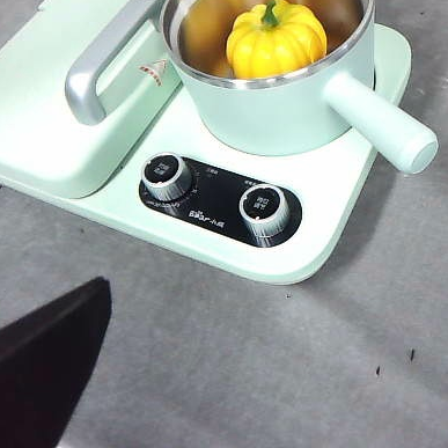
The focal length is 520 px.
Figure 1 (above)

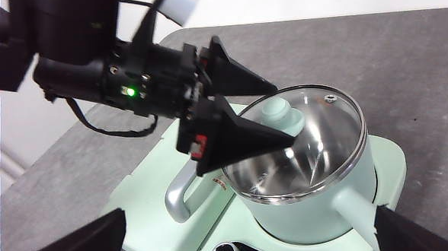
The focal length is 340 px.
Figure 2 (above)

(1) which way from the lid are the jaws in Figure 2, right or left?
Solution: left
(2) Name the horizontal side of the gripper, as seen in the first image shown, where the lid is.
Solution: left
